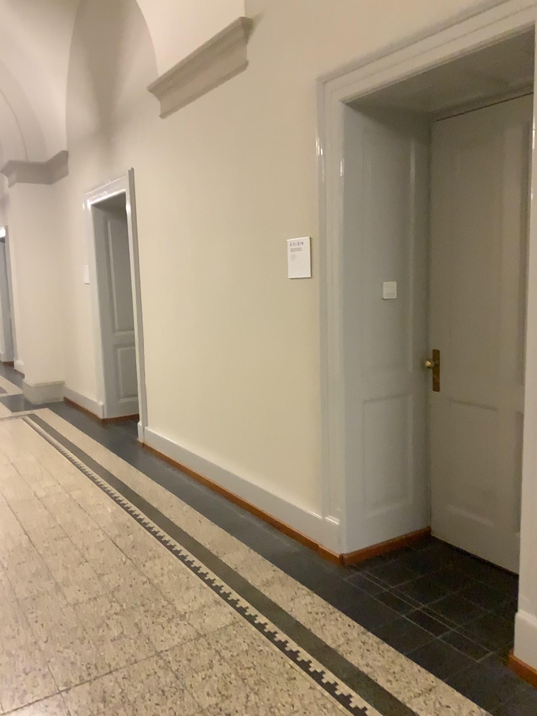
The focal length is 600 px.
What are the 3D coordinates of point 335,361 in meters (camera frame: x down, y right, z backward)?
(0.05, 0.35, -3.05)

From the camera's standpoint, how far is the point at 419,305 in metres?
3.30

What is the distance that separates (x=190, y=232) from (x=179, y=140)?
2.35 feet

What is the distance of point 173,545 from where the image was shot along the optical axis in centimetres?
345

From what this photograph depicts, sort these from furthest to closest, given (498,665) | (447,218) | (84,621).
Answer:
1. (447,218)
2. (84,621)
3. (498,665)

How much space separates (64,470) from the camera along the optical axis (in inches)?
190

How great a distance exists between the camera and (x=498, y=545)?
308 centimetres

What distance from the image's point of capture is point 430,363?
11.0ft

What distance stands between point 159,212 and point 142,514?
2.42 metres

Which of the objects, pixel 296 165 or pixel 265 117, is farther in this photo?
pixel 265 117

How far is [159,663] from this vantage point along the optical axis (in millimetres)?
2406

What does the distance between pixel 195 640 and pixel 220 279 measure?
2311 millimetres

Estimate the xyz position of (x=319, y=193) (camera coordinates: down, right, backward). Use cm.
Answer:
(-81, 26, -306)

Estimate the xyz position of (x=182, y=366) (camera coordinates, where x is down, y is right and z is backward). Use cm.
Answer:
(13, -68, -474)

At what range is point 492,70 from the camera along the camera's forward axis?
8.12 feet

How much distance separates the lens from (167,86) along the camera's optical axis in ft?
14.8

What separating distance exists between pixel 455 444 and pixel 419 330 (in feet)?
2.17

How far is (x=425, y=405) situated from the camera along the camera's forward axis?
11.1 feet

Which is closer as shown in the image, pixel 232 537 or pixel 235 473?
pixel 232 537

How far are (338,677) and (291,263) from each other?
206cm

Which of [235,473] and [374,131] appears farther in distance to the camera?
[235,473]

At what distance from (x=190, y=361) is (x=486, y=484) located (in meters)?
2.36

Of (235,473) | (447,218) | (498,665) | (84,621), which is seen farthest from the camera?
(235,473)
